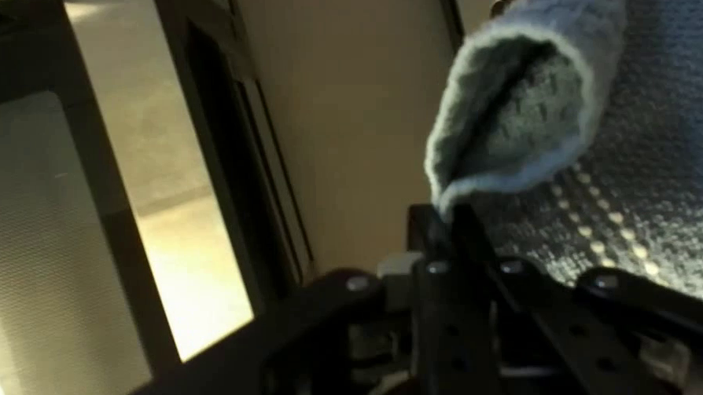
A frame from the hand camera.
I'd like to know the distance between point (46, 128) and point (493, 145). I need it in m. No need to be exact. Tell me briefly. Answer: The estimated distance from point (493, 145) to point (46, 128) is 0.35 metres.
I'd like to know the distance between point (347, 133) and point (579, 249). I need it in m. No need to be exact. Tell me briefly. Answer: The estimated distance from point (579, 249) to point (347, 133) is 0.61 metres.
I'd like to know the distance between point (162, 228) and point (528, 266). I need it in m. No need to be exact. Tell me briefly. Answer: The estimated distance from point (528, 266) to point (162, 228) is 0.32 metres.
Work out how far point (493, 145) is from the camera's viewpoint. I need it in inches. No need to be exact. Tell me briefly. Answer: The distance between the lens and point (493, 145) is 6 inches.
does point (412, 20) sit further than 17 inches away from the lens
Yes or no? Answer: yes
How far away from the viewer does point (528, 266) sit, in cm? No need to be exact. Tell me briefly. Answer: Relative to the camera, point (528, 266) sits at a depth of 13 centimetres.
